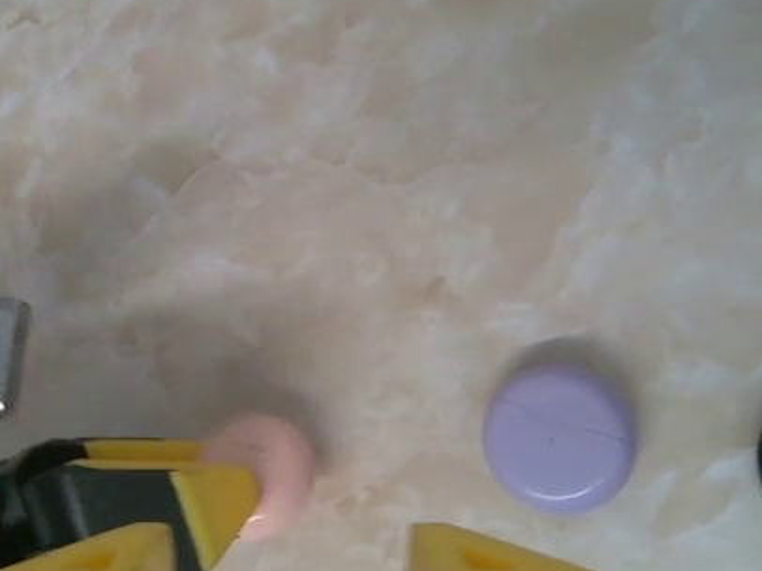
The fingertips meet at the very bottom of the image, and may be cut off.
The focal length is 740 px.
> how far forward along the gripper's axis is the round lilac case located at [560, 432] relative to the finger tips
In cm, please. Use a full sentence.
Depth-wise, along the approach, the round lilac case located at [560, 432] lies in front of the fingers by 12.6 cm.
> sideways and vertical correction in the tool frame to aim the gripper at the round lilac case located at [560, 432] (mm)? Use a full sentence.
Aligning the claw with the round lilac case located at [560, 432] in the gripper's own frame takes 90 mm right and 77 mm down.
